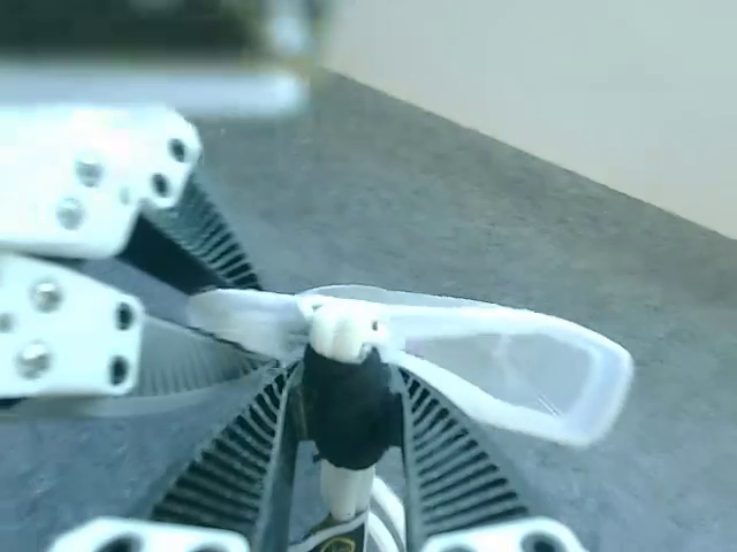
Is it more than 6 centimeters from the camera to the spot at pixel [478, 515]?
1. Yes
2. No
1
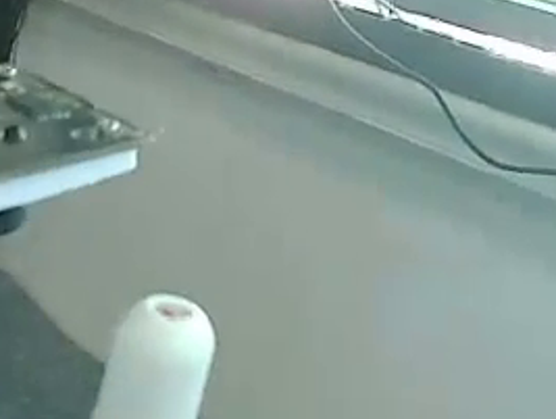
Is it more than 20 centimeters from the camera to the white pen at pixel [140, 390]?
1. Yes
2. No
2
